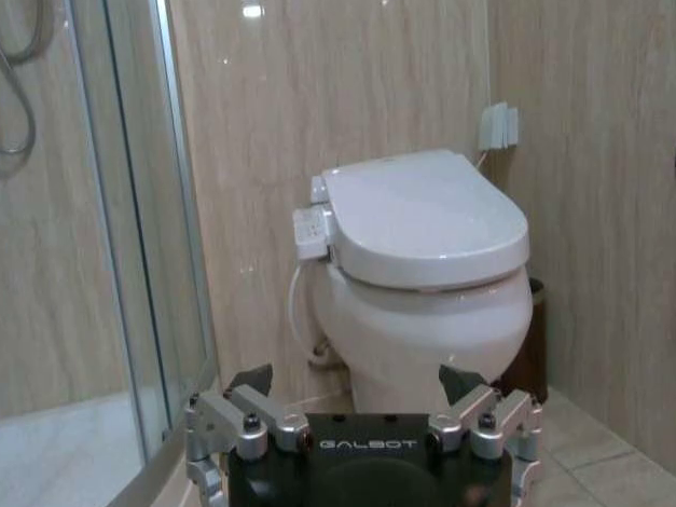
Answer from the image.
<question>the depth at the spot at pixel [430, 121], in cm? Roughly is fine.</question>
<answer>Looks like 108 centimetres.</answer>
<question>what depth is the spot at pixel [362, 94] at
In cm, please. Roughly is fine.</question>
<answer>Around 105 centimetres.</answer>
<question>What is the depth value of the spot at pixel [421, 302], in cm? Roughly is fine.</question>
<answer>Close to 53 centimetres.</answer>
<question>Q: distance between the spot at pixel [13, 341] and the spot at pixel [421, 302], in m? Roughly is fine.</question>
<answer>I'd say 1.10 metres.</answer>
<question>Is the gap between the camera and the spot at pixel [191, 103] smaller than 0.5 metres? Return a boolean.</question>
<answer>false</answer>
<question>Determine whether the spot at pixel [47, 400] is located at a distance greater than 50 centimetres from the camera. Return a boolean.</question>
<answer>true</answer>
